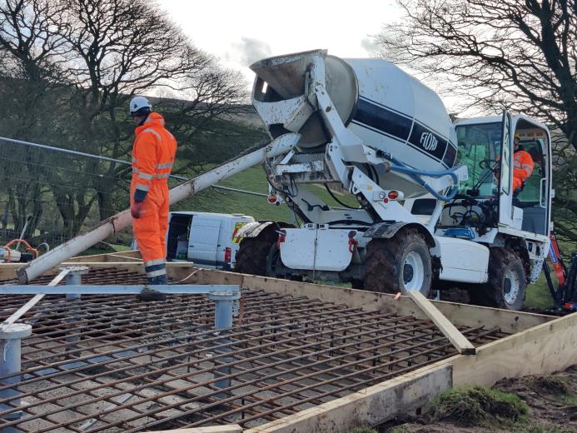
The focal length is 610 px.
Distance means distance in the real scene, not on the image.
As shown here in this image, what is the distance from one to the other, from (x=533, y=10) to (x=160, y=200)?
432 inches

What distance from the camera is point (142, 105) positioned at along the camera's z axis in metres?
5.91

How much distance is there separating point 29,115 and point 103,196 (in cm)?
423

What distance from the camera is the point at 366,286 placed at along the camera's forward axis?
263 inches

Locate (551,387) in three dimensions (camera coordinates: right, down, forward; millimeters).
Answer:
(1623, 1056, 3762)

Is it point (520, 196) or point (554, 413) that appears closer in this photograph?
point (554, 413)

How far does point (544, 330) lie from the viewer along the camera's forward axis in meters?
4.14

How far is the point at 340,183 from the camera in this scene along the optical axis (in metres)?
7.13

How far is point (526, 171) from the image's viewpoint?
911 centimetres

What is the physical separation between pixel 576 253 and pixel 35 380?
9271mm

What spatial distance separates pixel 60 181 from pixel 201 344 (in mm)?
6392

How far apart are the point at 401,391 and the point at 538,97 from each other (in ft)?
40.1

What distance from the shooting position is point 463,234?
835cm

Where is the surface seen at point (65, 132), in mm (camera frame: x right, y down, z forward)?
(-5258, -1972, 14367)

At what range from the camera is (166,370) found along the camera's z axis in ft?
9.99

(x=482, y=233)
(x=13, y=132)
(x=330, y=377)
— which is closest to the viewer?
(x=330, y=377)

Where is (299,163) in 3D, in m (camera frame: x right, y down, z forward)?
(0.13, -0.64, 7.39)

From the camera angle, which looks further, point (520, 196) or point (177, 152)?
point (177, 152)

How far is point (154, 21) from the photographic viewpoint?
17.2 meters

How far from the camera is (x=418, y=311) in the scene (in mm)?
5059

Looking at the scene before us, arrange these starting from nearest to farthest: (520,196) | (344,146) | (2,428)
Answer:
(2,428)
(344,146)
(520,196)

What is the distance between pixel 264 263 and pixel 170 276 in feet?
5.47

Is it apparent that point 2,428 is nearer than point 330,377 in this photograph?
Yes
